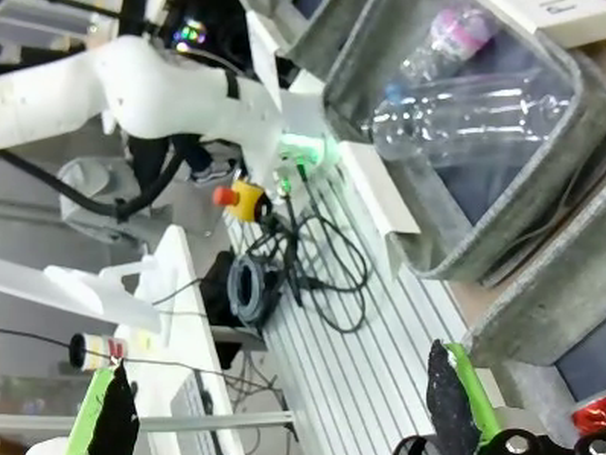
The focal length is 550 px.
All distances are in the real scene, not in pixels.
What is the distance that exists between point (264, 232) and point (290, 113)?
26.3 cm

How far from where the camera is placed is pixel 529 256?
1.604 ft

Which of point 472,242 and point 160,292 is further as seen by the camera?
point 160,292

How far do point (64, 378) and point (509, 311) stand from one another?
2.829 metres

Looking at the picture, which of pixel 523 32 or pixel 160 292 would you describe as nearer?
pixel 523 32

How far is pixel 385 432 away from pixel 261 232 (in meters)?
0.471

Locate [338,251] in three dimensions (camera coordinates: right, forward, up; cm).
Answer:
(5.9, 90.9, -4.0)

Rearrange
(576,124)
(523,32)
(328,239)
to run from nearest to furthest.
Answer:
(576,124) < (523,32) < (328,239)

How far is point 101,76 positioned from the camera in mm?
764

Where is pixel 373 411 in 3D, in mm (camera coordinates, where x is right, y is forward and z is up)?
(109, 796, -274)

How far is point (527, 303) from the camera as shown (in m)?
0.401

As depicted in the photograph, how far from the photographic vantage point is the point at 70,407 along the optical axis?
2.634 m

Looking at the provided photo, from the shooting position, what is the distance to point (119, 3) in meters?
1.854

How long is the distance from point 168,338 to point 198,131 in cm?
50.4

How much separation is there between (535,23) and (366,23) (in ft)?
0.751

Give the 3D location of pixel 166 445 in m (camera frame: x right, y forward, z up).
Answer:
(-0.287, 1.107, -0.468)

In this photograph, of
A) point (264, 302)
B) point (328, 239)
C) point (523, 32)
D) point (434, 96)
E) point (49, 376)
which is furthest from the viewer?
point (49, 376)

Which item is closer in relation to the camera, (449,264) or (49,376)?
(449,264)

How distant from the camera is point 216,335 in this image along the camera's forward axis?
1139 millimetres

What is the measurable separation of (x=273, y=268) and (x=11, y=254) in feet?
8.451

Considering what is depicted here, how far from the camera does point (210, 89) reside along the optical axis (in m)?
0.835

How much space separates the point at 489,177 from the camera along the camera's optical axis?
1.705 ft

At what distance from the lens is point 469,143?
50.6cm
